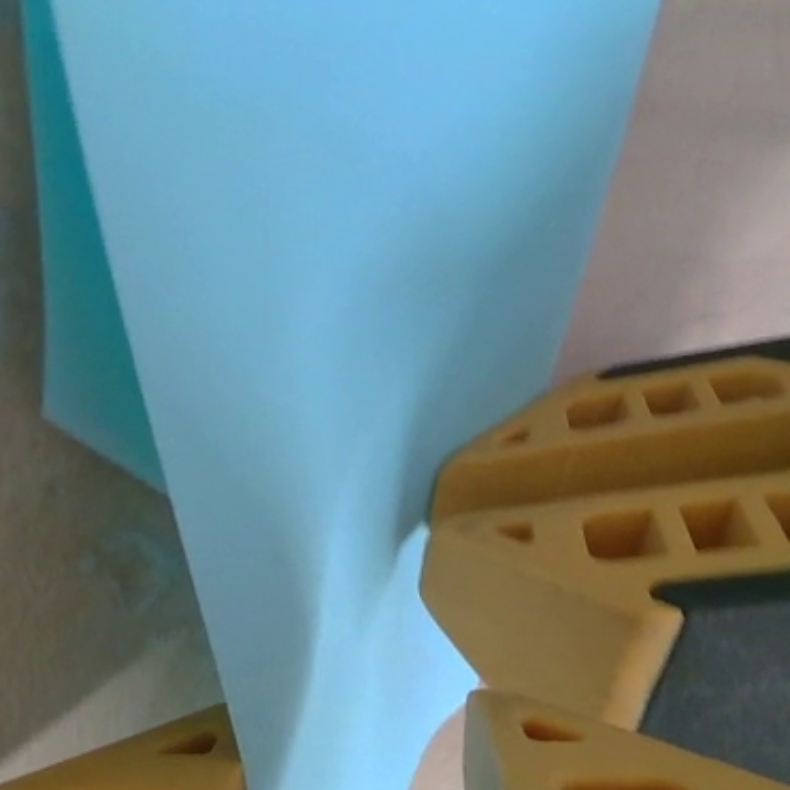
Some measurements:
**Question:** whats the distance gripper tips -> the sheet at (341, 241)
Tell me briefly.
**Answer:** Something like 5.5 centimeters.

